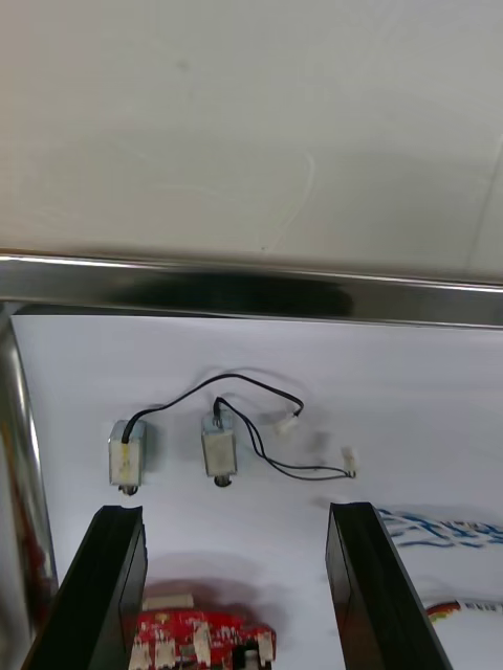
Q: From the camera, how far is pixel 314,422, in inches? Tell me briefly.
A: Along the camera's viewing axis, pixel 314,422 is 5.9 in out.
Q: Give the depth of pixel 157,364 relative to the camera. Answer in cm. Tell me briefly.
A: Pixel 157,364 appears at a camera distance of 13.6 cm.
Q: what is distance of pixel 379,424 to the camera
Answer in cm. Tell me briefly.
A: The camera is separated from pixel 379,424 by 15.2 cm.
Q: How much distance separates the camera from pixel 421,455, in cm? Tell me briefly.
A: The depth of pixel 421,455 is 15.8 cm.
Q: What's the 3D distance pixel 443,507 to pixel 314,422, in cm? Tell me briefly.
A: A straight line from pixel 443,507 to pixel 314,422 would be 7.3 cm long.
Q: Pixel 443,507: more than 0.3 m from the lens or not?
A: No.
